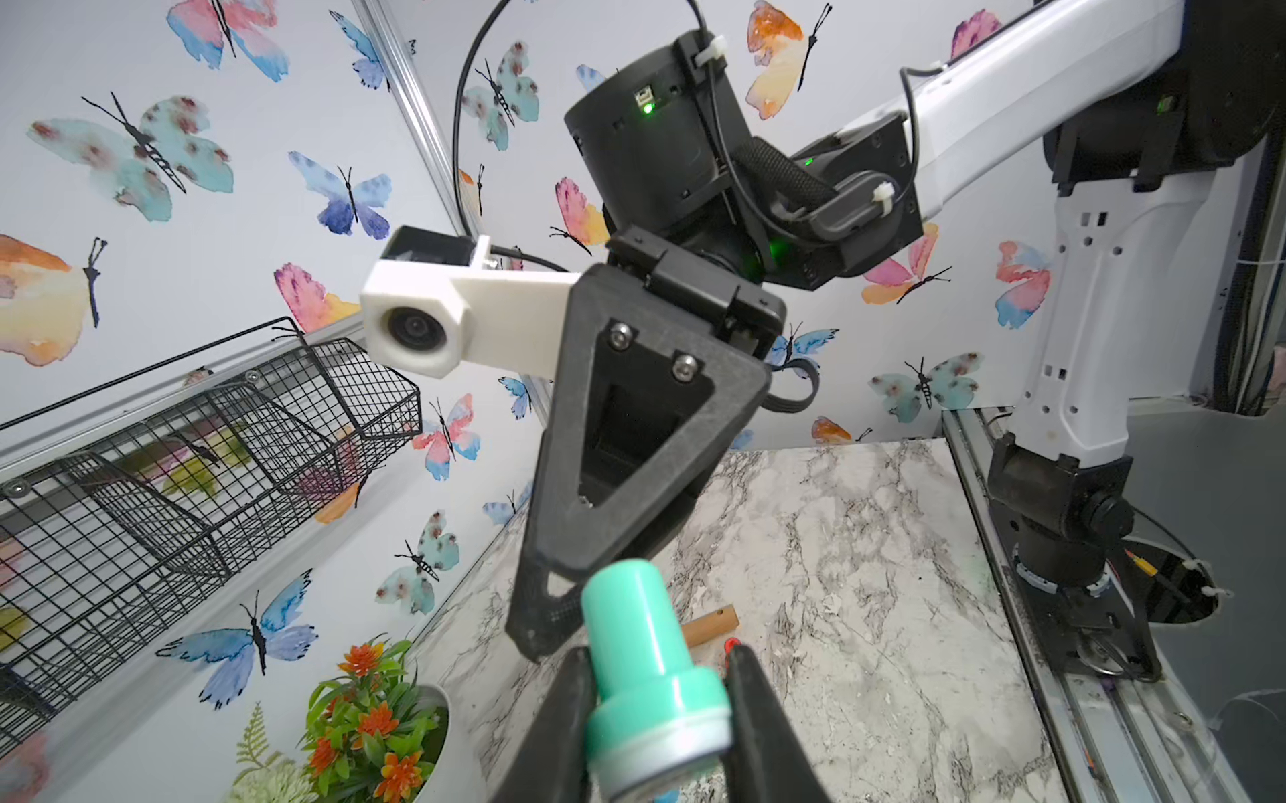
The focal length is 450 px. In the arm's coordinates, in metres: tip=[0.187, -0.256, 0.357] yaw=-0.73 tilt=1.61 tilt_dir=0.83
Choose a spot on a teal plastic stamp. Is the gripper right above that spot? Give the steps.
Teal plastic stamp: at (636, 625)
Going straight down, the gripper lands at: (649, 664)
Error right in the picture ≈ 0.003 m
Error up in the picture ≈ -0.006 m, ignoring height (the point only appears above the landing spot because of the viewpoint)
Picture right, in the arm's axes = (cos(yaw), sin(yaw)) = (cos(-0.73), sin(-0.73)) = (0.745, -0.667)
Picture up, in the arm's axes = (-sin(yaw), cos(yaw)) = (0.667, 0.745)
Move = error right × picture right + error up × picture up = 0.003 × (0.745, -0.667) + (-0.006) × (0.667, 0.745) = (-0.002, -0.006) m
Goal = tip + move = (0.187, -0.256) + (-0.002, -0.006) = (0.185, -0.262) m
Distance to move = √((-0.002)² + (-0.006)²) = 0.006 m
Lined up (within 0.02 m)? 0.006 < 0.02, so yes
